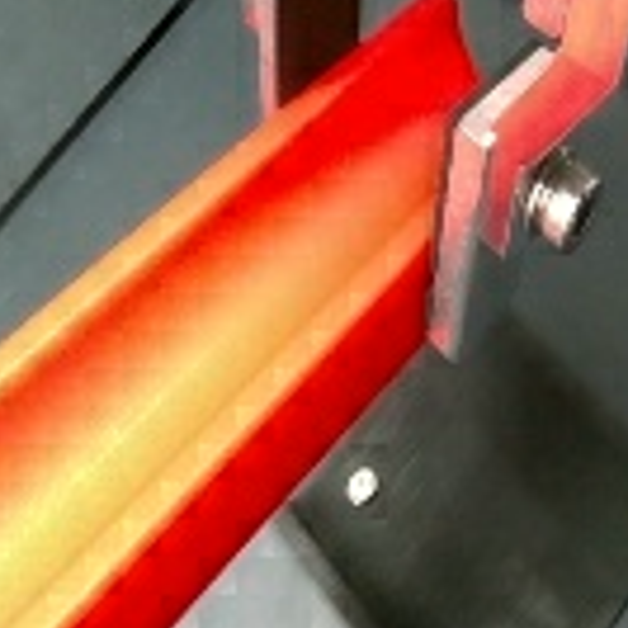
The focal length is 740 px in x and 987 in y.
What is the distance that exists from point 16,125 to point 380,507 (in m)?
0.250

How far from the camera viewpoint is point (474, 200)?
121mm

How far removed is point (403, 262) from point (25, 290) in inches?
11.99

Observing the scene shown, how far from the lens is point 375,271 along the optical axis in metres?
0.141

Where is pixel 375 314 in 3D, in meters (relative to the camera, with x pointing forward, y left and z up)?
(0.137, -0.011, 0.000)

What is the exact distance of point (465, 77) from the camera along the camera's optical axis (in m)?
0.179

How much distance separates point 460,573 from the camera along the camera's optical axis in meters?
0.286

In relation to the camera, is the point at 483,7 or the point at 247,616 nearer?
the point at 247,616

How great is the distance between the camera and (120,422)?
122 mm

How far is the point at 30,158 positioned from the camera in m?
0.407

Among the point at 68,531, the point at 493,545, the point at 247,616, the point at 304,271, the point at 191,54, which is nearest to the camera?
the point at 68,531

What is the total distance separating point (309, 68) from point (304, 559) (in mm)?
140

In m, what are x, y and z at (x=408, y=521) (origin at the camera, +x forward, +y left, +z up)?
(0.298, -0.039, -0.064)

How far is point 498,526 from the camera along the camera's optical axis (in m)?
0.288

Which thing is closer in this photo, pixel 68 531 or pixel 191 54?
pixel 68 531

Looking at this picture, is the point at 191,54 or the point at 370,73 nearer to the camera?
the point at 370,73

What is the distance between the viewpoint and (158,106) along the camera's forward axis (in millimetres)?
411

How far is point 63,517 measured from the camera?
0.378 feet

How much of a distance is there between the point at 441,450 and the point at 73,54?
0.255m

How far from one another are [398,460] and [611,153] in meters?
0.144

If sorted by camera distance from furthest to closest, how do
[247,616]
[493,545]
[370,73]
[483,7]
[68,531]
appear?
[483,7] → [247,616] → [493,545] → [370,73] → [68,531]

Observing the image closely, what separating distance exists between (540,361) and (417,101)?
149 mm

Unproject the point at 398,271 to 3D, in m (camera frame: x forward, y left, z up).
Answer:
(0.139, -0.016, 0.006)
